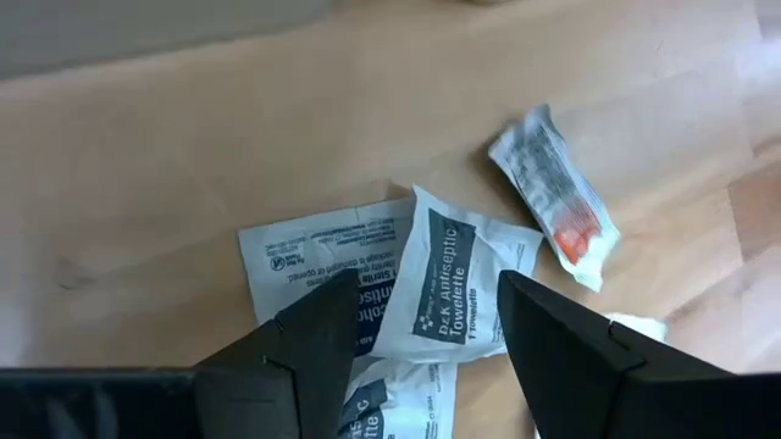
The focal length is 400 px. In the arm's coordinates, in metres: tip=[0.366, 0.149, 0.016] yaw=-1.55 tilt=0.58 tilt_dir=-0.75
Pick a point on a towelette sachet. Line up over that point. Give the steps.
Towelette sachet: pixel (442, 293)
Going straight down, the gripper lands at: (424, 290)
Error right in the image ~ 0.006 m
Error up in the image ~ -0.001 m
Image right, in the arm's axes = (cos(yaw), sin(yaw)) = (cos(-1.55), sin(-1.55)) = (0.021, -1.000)
Image up, in the arm's axes = (-sin(yaw), cos(yaw)) = (1.000, 0.021)
Move = error right * image right + error up * image up = 0.006 * (0.021, -1.000) + (-0.001) * (1.000, 0.021) = (-0.001, -0.006) m
Goal = tip + move = (0.366, 0.149) + (-0.001, -0.006) = (0.365, 0.143) m
Distance to move = sqrt((-0.001)**2 + (-0.006)**2) = 0.006 m
Lined up before moving (within 0.02 m)? 0.006 < 0.02, so yes
